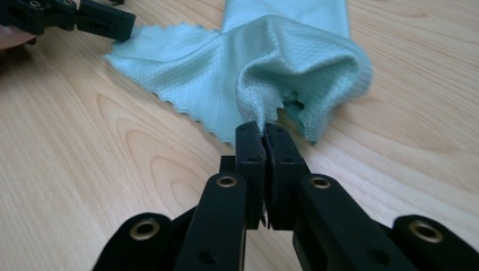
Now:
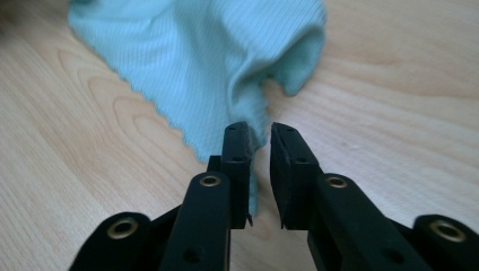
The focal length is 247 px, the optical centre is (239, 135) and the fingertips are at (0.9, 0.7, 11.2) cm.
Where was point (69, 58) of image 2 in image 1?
[108, 104]
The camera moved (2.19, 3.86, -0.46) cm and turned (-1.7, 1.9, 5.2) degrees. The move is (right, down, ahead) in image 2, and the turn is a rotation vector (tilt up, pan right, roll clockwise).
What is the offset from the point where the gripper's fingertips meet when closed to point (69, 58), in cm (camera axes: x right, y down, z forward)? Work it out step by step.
Match in image 1: (108, 104)
Lens distortion: small
Without the rotation = (108, 104) rotated by (1.7, -1.9, -5.2) degrees = (94, 109)
Parallax in y = 109 - 58 = 51 px
Pixels from centre = 109 - 135 = -26 px
Depth = (focal length * move down - pixels from centre * move ahead) / parallax = (247 * 3.86 - (-26) * (-0.46)) / 51 = (953.42 - 11.96) / 51 = 941.46 / 51 = 18.5 cm
Right of the camera ≈ -12.9 cm
Down from the camera ≈ -5.9 cm
From the fingertips = (right, down, depth) - fingertips = (-12.9, -5.9, 18.5) - (0.9, 0.7, 11.2) = (-13.8, -6.6, 7.3) cm
Between the fingers? no
